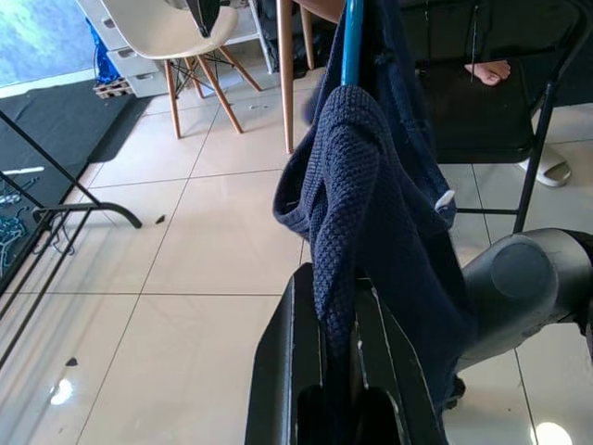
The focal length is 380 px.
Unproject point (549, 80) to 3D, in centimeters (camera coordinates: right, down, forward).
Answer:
(47.3, -26.5, 70.8)

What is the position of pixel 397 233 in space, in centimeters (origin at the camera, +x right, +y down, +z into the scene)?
(2.7, 0.3, 10.3)

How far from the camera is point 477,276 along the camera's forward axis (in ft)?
1.06

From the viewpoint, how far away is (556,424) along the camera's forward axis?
2.585ft

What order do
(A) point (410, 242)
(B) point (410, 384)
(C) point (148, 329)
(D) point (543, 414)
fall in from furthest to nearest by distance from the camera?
(C) point (148, 329) → (D) point (543, 414) → (A) point (410, 242) → (B) point (410, 384)

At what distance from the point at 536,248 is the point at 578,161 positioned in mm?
1195

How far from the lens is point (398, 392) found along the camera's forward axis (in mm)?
63

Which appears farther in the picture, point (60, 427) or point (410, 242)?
point (60, 427)

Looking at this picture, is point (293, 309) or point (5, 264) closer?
point (293, 309)

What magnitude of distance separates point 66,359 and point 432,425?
4.528 ft

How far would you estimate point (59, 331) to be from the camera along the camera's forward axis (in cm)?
123.3

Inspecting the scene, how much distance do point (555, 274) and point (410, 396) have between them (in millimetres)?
285

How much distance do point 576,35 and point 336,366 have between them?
2.572ft

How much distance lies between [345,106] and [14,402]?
1432 millimetres

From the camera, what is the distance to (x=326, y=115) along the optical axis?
3.74 inches

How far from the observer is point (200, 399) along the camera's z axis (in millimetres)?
984

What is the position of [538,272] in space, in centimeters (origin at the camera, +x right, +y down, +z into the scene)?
(18.5, 4.0, 29.0)

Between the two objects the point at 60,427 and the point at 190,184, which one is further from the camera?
the point at 190,184

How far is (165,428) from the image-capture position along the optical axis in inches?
37.40

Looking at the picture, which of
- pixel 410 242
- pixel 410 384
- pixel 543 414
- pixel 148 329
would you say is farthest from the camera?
pixel 148 329

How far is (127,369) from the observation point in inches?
42.81

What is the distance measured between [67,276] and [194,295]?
0.56m

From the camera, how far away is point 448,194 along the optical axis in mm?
183
